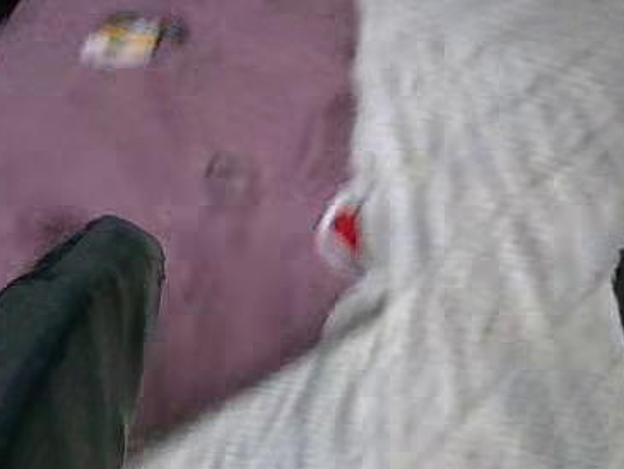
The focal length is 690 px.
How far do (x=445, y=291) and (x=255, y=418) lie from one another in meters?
0.17

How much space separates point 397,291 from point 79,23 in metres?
0.59

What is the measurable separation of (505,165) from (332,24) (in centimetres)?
32.1

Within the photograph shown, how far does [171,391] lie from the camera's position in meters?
0.40

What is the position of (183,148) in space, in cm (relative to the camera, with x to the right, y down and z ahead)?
(-11.1, -7.6, 61.1)

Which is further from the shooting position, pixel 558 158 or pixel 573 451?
pixel 558 158

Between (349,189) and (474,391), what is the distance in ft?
0.67

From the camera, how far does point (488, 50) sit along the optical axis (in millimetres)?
838

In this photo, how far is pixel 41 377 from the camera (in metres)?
0.06

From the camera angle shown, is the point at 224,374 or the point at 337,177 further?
the point at 337,177

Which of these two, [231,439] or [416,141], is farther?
[416,141]

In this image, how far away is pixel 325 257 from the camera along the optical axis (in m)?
0.49

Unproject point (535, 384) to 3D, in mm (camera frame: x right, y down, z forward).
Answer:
(141, 94, 433)

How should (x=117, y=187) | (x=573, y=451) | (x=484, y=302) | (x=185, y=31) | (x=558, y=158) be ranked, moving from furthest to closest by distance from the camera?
(x=185, y=31) > (x=558, y=158) > (x=117, y=187) > (x=484, y=302) > (x=573, y=451)

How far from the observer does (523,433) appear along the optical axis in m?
0.41

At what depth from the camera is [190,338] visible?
0.40 m

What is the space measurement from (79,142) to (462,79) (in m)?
0.42

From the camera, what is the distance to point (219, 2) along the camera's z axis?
2.977 ft

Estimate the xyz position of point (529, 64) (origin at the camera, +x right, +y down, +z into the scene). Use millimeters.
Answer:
(256, -200, 805)

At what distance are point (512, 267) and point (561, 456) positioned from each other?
0.17m

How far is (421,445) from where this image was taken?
40.0 centimetres

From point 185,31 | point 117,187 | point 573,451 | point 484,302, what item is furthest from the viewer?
point 185,31

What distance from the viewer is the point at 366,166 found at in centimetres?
63.7
